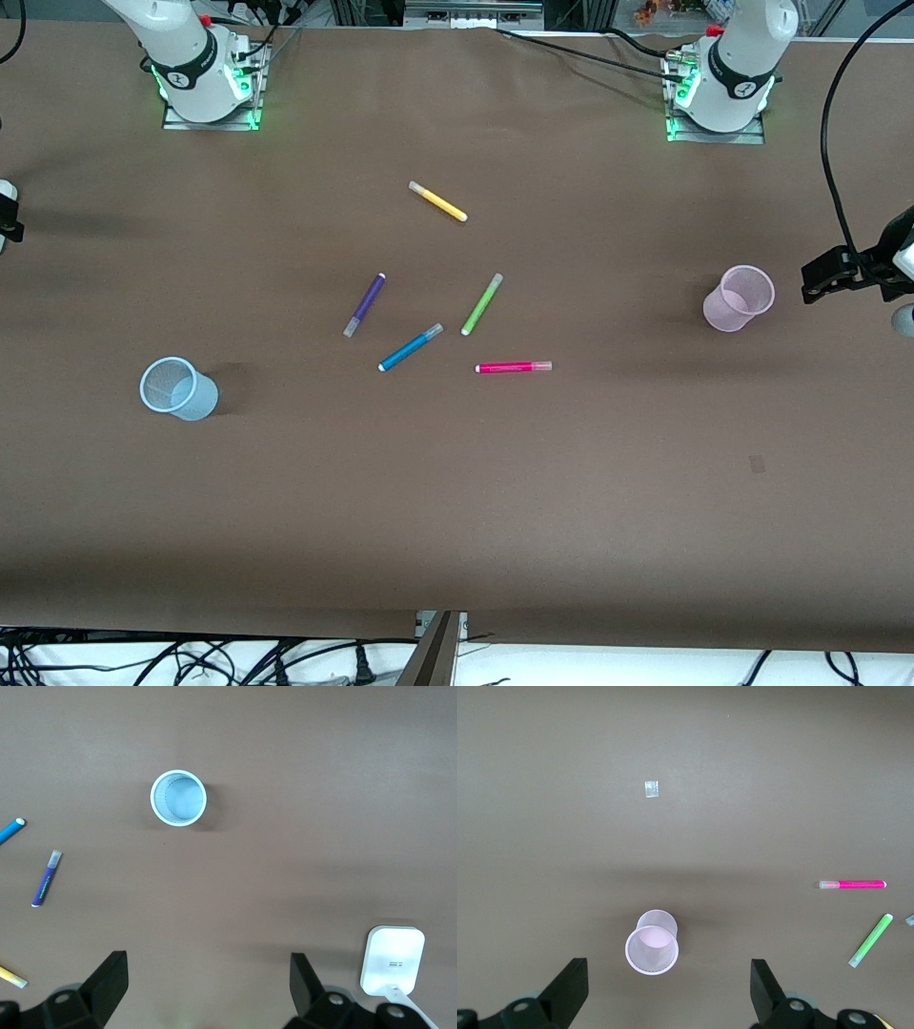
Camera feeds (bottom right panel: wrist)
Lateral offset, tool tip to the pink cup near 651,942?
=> left: 6.3 cm
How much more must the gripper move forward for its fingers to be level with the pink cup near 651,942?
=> 38.1 cm
